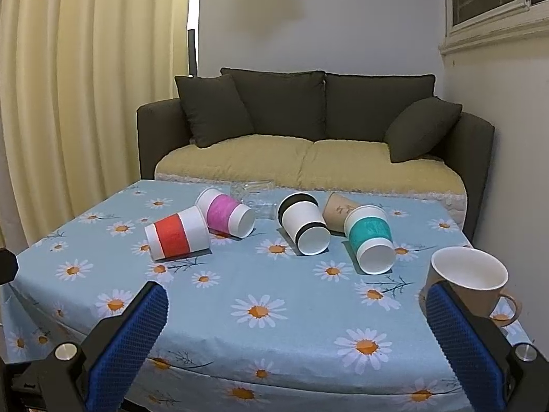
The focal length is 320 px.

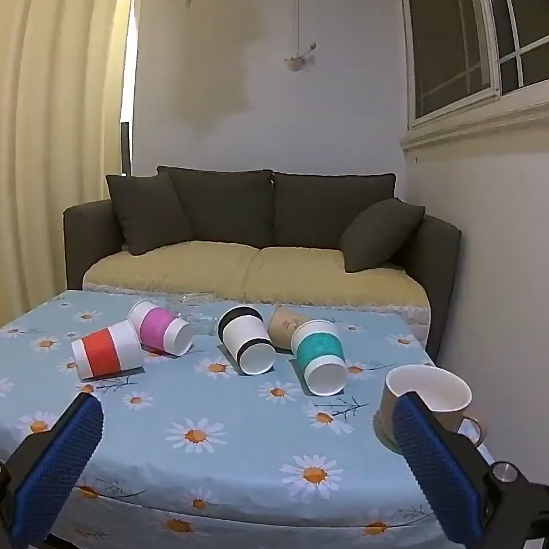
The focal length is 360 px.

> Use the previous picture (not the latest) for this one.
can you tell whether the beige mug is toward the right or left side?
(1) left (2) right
(2)
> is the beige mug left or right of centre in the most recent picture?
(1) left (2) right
(2)
